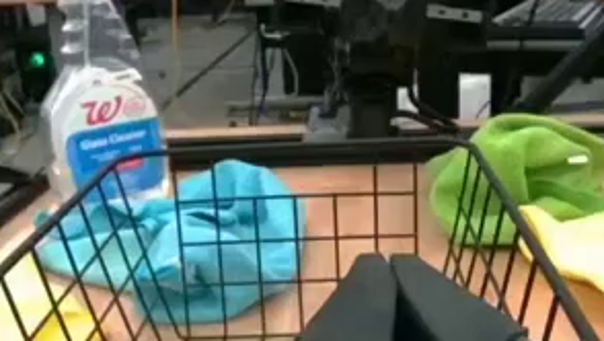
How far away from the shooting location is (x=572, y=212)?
0.534 meters

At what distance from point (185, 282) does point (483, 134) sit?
11.03 inches

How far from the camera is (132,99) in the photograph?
2.139 feet

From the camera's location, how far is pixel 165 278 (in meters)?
0.464

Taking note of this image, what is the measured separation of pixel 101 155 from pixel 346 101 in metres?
0.281

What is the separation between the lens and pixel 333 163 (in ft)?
2.469

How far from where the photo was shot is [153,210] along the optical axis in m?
0.577

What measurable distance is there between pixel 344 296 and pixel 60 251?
50.9 centimetres

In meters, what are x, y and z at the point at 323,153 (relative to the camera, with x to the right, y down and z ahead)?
(0.025, -0.019, 0.755)

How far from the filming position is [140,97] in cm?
65.7

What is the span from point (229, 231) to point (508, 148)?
0.237m

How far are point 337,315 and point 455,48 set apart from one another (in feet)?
1.864

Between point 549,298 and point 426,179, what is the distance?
0.800 ft

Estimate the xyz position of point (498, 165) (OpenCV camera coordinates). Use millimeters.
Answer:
(162, -4, 544)

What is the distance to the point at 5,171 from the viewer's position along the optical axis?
0.714 meters

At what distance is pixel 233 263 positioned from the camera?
473 millimetres

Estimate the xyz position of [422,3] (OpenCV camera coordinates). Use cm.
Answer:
(10.6, -14.7, 58.4)

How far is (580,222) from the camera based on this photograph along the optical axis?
49.4cm
